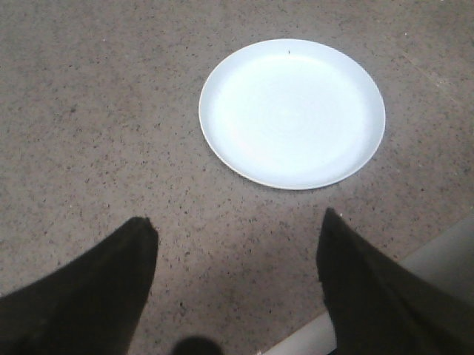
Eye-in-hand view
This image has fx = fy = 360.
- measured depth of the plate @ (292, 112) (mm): 369
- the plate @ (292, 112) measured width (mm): 179
